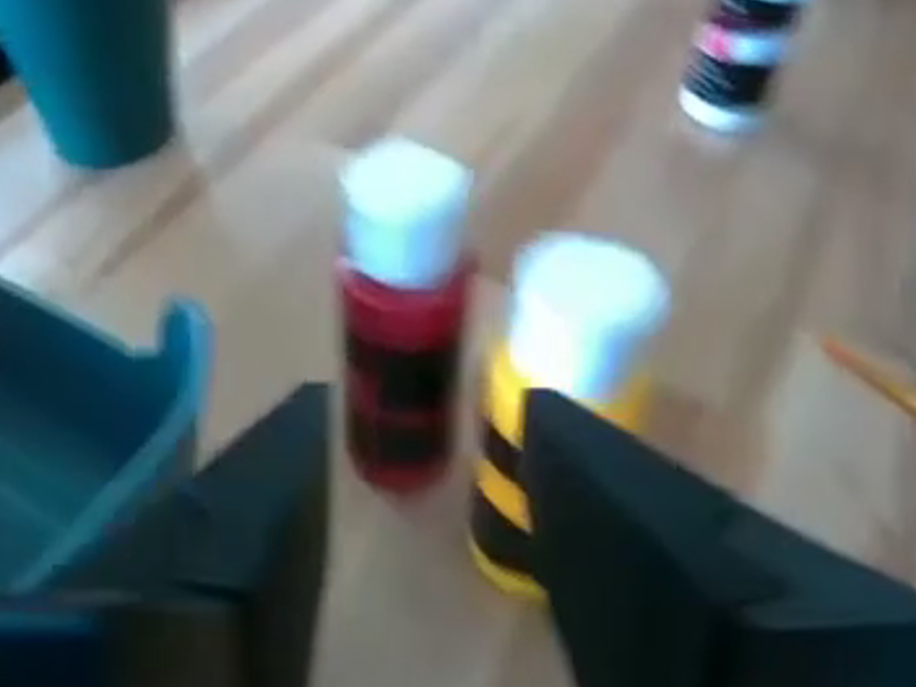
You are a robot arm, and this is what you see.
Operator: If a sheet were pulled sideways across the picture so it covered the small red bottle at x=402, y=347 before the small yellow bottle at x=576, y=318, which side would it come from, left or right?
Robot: left
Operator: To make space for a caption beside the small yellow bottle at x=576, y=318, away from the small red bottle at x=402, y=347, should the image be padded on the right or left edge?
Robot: right
